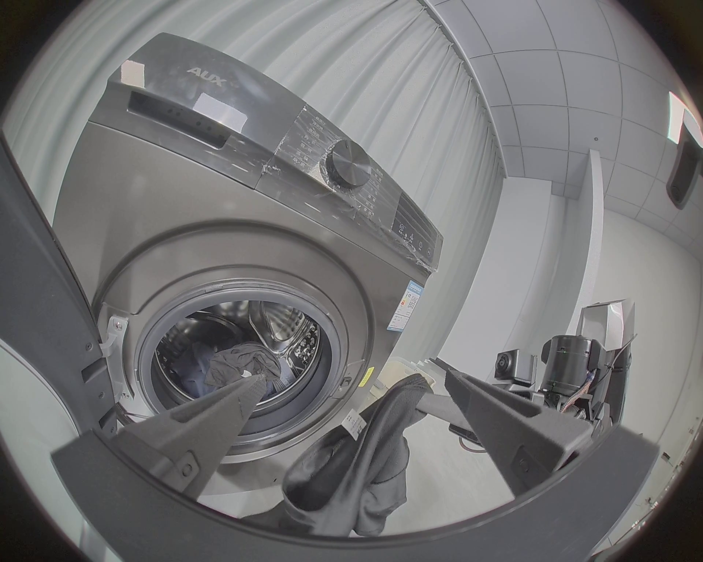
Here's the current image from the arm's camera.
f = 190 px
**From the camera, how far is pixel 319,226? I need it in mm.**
224 mm

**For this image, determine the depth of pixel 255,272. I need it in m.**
0.210 m

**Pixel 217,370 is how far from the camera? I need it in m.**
0.351 m

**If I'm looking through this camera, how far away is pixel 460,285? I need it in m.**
1.983 m

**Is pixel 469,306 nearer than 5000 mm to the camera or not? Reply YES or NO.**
YES

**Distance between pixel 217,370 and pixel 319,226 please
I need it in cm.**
39.8 cm

